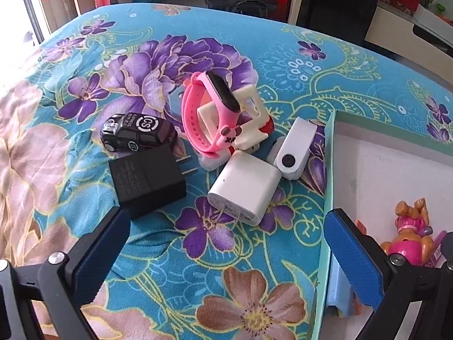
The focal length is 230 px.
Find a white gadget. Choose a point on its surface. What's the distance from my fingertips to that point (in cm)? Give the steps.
Where the fingertips would meet: pixel (224, 201), depth ≈ 13.1 cm
White gadget: pixel (243, 190), depth ≈ 16.0 cm
Forward = object depth − fingertip depth = 16.0 − 13.1 = 2.9 cm
Right of the fingertips ≈ 1.3 cm
Down from the fingertips ≈ 0.0 cm
Total distance = √(forward² + right² + down²) = √(2.9² + 1.3² + 0.0²) = 3.2 cm
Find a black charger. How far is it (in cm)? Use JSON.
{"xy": [148, 178], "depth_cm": 15.8}
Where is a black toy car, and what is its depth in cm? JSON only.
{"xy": [133, 132], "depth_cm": 18.4}
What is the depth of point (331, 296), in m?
0.111
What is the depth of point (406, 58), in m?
1.026
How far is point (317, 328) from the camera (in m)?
0.099
